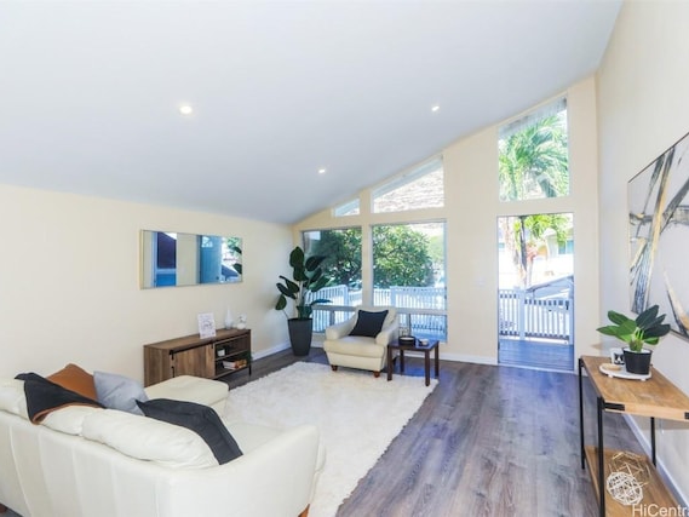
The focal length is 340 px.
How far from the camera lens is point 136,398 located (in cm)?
202

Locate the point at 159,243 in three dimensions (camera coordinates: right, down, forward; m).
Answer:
(-2.17, -0.17, 4.03)

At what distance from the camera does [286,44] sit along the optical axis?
2361 mm

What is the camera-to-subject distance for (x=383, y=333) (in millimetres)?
4415

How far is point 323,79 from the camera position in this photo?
2810 millimetres

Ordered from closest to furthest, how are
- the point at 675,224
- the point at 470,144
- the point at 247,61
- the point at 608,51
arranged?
1. the point at 675,224
2. the point at 247,61
3. the point at 608,51
4. the point at 470,144

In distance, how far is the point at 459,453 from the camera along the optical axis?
2644 millimetres

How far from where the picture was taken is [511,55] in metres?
3.27

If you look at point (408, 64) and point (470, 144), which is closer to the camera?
point (408, 64)

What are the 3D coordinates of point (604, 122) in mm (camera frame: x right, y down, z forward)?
(2953, -1538, 3897)

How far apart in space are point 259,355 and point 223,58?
435cm

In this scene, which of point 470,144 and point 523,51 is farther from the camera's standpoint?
point 470,144

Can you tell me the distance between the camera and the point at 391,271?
5853 mm

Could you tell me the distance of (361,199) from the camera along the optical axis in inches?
235

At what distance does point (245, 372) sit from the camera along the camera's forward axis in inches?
187

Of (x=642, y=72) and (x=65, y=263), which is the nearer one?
(x=642, y=72)

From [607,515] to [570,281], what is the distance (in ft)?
11.4

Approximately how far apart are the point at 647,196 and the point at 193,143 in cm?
363

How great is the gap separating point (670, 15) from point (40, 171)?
4539 millimetres

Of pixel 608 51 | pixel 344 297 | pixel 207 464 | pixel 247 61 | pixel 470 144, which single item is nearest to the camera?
pixel 207 464

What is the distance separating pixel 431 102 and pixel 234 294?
368cm

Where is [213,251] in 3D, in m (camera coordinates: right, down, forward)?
(-1.83, -0.10, 4.79)

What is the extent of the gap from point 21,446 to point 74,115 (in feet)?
6.72
